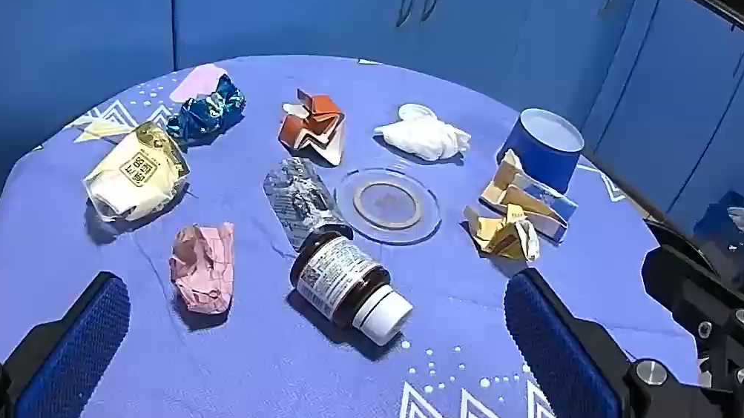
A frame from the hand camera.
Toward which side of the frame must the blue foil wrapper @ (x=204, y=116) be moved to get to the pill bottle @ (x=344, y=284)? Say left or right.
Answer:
Right.
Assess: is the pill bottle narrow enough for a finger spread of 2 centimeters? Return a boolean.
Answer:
False
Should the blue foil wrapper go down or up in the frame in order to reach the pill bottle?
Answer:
Down.
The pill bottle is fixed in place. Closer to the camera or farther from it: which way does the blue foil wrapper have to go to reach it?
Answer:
Closer.
